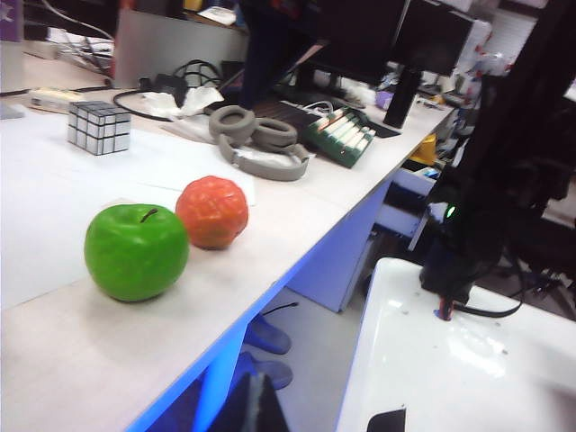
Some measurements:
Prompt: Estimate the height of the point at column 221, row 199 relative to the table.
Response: Its height is 2.4 inches.

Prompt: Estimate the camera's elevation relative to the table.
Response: It's 9.5 inches up.

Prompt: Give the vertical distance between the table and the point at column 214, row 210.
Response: It's 2.0 inches up.

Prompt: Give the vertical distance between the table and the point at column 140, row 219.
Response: Its height is 2.7 inches.

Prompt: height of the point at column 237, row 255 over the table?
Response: It's 0.0 inches up.

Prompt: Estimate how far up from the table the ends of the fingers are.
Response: The tips are 6.5 inches up.

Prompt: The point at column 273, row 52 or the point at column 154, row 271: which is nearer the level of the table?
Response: The point at column 154, row 271 is lower.

